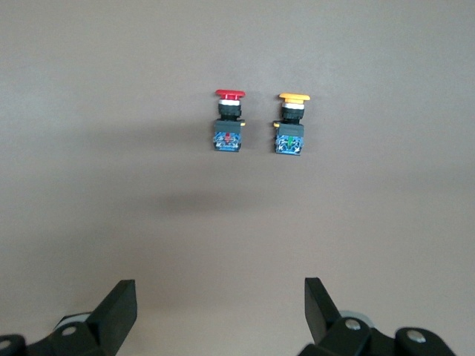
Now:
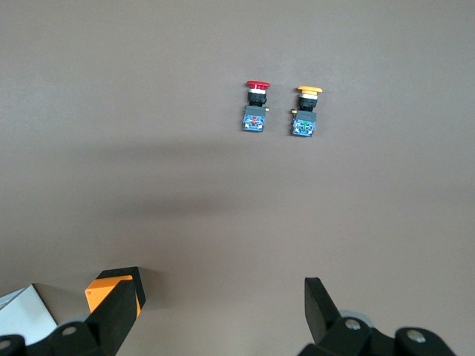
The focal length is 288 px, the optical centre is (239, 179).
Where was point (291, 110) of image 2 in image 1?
[273, 123]
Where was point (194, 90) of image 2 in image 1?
[152, 102]
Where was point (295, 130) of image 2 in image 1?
[279, 147]
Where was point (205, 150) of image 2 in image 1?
[172, 175]
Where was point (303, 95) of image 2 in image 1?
[287, 104]
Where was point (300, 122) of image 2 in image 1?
[284, 137]
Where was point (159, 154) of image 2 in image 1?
[117, 182]
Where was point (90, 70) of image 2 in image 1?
[20, 84]
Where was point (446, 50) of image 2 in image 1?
[461, 39]
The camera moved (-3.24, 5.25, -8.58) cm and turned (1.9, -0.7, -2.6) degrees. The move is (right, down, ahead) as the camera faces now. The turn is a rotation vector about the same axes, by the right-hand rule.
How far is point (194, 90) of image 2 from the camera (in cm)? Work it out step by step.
In image 1: (152, 102)
Lens distortion: small
Without the rotation = (152, 102) rotated by (-1.9, 0.7, 2.6) degrees = (160, 109)
Disparity in x = 160 − 194 = -34 px
Pixels from centre = 160 − 239 = -79 px
Depth = (focal length × move right − pixels from centre × move ahead) / disparity = (288 × (-3.24) − (-79) × (-8.58)) / (-34) = (-933.12 − 677.82) / (-34) = -1610.94 / (-34) = 47.4 cm
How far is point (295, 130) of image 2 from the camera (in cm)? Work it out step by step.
In image 1: (279, 147)
Lens distortion: small
Without the rotation = (279, 147) rotated by (-1.9, 0.7, 2.6) degrees = (284, 159)
Disparity in y = 159 − 130 = 29 px
Pixels from centre = 159 − 179 = -20 px
Depth = (focal length × move down − pixels from centre × move ahead) / disparity = (288 × 5.25 − (-20) × (-8.58)) / 29 = (1512 − 171.6) / 29 = 1340.4 / 29 = 46.2 cm
